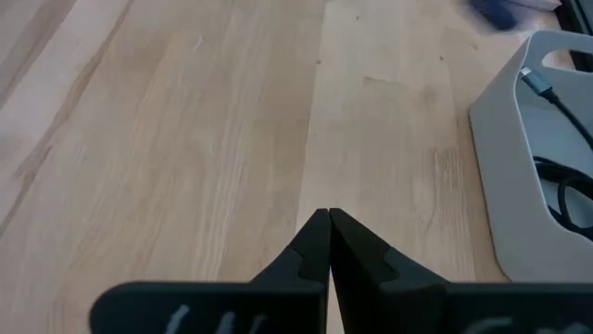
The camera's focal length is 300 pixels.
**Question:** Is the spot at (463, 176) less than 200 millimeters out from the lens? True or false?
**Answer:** False.

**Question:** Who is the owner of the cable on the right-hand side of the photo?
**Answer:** The photo does not show who owns the cable, so I cannot tell.

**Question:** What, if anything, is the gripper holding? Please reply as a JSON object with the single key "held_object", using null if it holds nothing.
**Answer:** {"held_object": null}

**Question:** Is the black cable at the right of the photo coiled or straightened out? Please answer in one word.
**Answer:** Coiled

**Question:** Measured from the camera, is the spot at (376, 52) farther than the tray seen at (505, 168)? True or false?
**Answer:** True.

